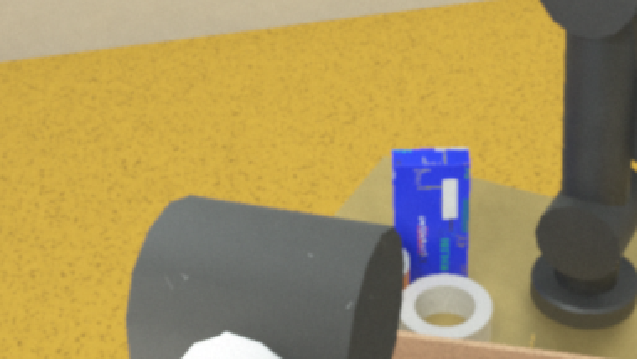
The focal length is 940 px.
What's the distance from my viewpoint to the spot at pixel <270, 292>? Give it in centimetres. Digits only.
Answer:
29
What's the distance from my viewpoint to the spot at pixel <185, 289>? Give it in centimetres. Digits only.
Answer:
30
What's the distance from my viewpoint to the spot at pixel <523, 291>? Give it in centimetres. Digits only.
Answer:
121
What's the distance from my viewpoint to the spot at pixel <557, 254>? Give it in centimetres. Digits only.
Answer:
111
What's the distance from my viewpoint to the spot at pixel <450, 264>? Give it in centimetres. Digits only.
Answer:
122
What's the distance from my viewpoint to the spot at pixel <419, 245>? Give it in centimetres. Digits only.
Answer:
120
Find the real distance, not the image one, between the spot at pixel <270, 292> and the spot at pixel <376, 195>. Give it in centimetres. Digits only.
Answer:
112
